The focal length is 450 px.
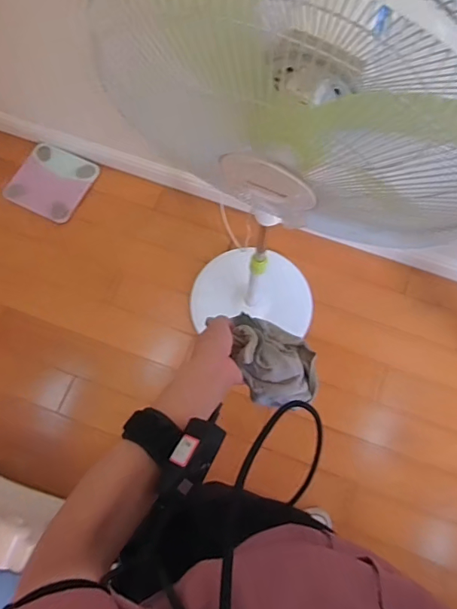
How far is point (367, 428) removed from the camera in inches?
60.29

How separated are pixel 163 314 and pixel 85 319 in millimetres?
279

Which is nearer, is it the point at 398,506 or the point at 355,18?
the point at 355,18

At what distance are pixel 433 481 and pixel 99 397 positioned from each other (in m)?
1.139

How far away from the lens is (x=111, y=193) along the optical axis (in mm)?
1656

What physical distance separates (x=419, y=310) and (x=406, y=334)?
141 mm

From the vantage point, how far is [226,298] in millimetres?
1484

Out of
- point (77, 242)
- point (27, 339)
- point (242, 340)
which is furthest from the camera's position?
point (77, 242)

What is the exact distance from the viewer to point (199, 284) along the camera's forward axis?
1500 millimetres

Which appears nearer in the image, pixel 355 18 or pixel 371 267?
pixel 355 18

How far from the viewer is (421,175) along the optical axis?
428 mm

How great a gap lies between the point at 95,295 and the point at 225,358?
3.985 ft

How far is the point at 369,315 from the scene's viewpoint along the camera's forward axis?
5.067ft

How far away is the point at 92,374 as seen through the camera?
1523 mm

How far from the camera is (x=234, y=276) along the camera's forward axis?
146.7 centimetres

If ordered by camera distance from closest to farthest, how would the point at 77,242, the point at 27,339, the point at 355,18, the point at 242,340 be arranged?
the point at 355,18
the point at 242,340
the point at 27,339
the point at 77,242

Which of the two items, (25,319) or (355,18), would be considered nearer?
(355,18)

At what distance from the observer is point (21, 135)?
1768 mm

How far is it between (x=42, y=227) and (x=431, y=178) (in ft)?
4.997

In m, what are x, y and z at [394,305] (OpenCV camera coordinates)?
(0.570, 0.002, 1.543)

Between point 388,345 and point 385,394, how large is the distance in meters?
0.167

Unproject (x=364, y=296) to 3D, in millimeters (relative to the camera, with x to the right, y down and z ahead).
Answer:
(465, -26, 1538)

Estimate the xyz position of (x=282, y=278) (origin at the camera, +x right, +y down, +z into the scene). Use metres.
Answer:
(0.181, -0.086, 1.503)
